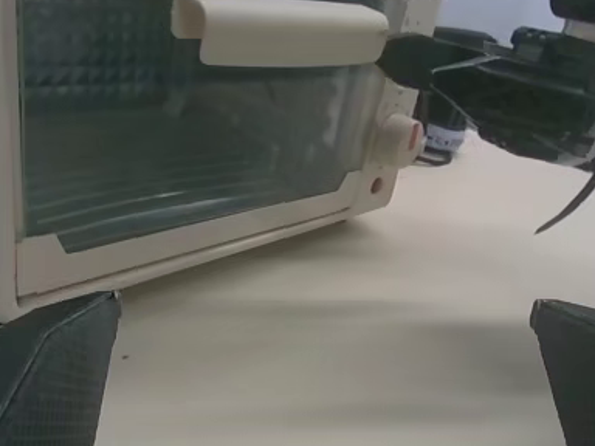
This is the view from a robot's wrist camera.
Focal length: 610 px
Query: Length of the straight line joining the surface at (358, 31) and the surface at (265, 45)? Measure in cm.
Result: 6.1 cm
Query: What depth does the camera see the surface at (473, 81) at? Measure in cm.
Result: 30.6 cm
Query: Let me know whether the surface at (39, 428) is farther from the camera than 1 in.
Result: Yep
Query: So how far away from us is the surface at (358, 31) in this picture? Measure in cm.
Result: 31.5 cm
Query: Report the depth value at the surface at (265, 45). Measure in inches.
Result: 10.9 in
